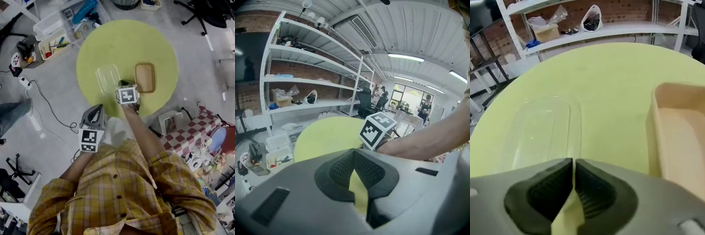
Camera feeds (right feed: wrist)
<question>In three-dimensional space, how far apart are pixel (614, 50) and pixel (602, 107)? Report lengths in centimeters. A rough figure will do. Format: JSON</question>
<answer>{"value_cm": 21}</answer>
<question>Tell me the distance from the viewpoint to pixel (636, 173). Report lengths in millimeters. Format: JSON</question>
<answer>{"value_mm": 79}</answer>
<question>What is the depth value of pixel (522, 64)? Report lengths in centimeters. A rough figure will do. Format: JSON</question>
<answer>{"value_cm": 150}</answer>
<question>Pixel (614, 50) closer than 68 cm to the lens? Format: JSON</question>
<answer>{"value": true}</answer>
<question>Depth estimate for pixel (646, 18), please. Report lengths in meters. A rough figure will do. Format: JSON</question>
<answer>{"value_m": 1.26}</answer>
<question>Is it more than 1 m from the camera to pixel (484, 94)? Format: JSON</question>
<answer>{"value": true}</answer>
